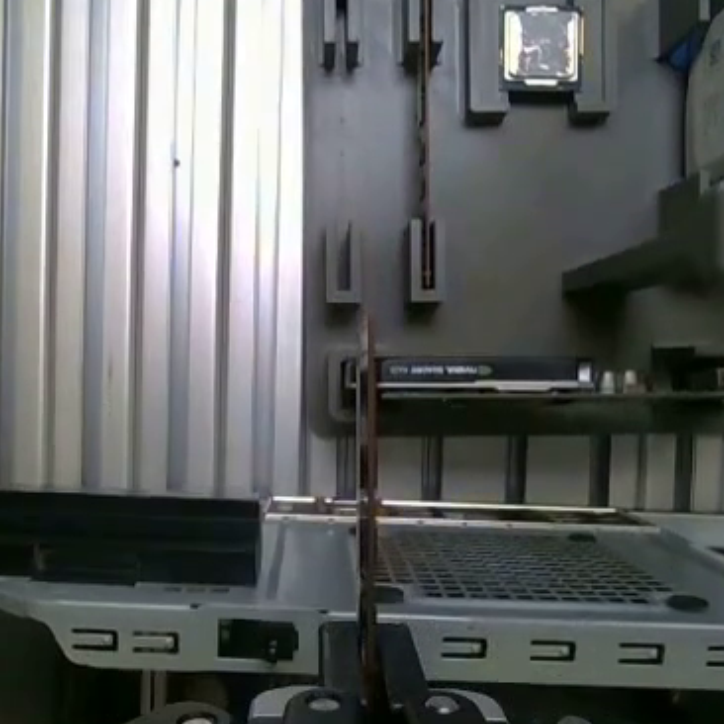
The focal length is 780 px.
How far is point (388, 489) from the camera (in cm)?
36.1
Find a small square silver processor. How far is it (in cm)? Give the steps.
Location: (539, 32)
Opposite edges: (541, 6), (541, 90)
Size in pixels = 90 − 6 = 84 px
Physical size ≈ 3.5 cm
Depth = focal length × physical size / size in pixels = 780 × 3.5 / 84 = 32.5 cm
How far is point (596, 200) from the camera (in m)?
0.349
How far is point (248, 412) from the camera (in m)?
0.358
